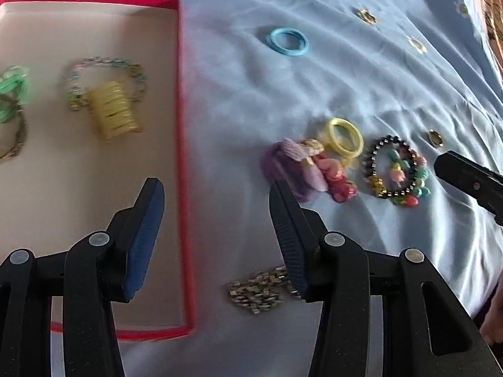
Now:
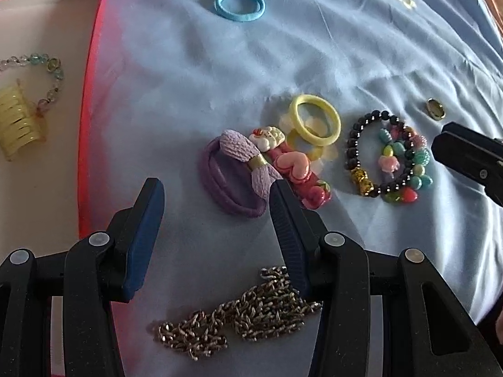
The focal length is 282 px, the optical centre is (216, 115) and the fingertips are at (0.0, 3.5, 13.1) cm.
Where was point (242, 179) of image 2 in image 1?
[293, 174]
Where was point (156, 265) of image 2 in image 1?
[229, 235]
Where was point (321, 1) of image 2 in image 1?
[351, 43]
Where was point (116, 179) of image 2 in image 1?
[198, 168]
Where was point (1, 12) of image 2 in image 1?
[74, 13]
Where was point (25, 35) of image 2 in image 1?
[102, 39]
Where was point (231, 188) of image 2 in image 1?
[288, 179]
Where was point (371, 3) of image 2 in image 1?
[389, 48]
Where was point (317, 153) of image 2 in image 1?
[345, 162]
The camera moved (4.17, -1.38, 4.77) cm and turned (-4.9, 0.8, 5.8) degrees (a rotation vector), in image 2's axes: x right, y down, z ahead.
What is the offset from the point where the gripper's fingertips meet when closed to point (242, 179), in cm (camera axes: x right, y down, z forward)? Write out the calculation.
Same point in image 1: (293, 174)
Lens distortion: too large to triangulate
Depth by eye ≈ 14.0 cm
Right of the camera = (x - centre x) * depth / focal length = (242 - 216) * 14.0 / 282 = 1.3 cm
Down from the camera = (y - centre y) * depth / focal length = (179 - 115) * 14.0 / 282 = 3.2 cm
From the fingertips = (right, down, depth) - fingertips = (1.3, 3.2, 14.0) - (0.0, 3.5, 13.1) = (1.3, -0.3, 0.9) cm
Between the fingers? maybe
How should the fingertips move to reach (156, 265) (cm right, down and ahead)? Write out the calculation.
Same point in image 1: (229, 235)
Lens distortion: too large to triangulate
Depth by eye ≈ 11.8 cm
Right of the camera ≈ -2.8 cm
Down from the camera ≈ 7.1 cm
From the fingertips = (right, down, depth) - fingertips = (-2.8, 7.1, 11.8) - (0.0, 3.5, 13.1) = (-2.8, 3.6, -1.3) cm
Between the fingers? no
